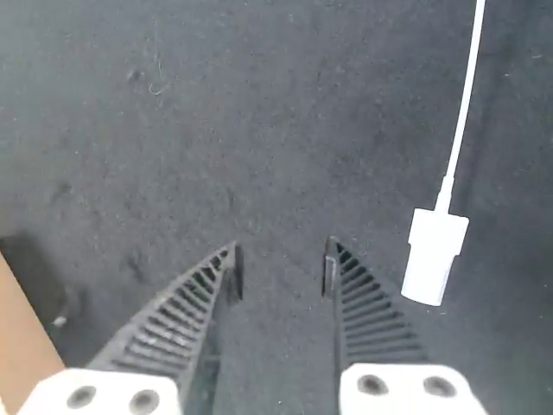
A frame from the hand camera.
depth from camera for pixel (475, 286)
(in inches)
about 8 in
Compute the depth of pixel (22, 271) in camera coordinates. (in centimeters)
about 30 cm
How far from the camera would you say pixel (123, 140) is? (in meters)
about 0.28 m
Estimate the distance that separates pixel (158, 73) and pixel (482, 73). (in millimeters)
about 210 mm
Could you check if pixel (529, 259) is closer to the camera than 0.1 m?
no
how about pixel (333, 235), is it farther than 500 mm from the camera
no
